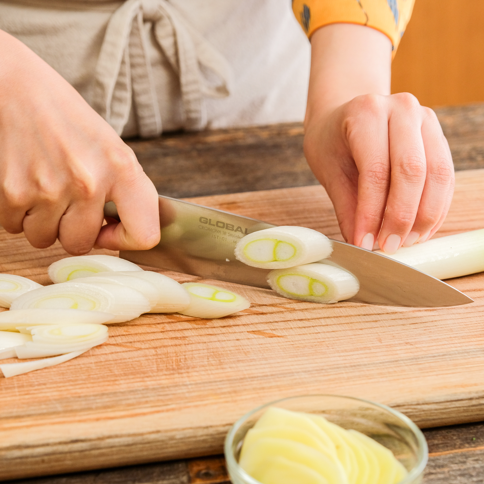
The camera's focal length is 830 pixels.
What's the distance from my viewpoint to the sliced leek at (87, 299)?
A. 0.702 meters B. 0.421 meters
B

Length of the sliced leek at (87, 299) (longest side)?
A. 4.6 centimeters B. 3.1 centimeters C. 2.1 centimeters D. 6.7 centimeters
D

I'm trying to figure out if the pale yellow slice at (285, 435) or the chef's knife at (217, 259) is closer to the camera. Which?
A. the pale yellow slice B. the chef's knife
A

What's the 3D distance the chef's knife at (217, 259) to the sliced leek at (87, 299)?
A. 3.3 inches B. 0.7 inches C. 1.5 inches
A

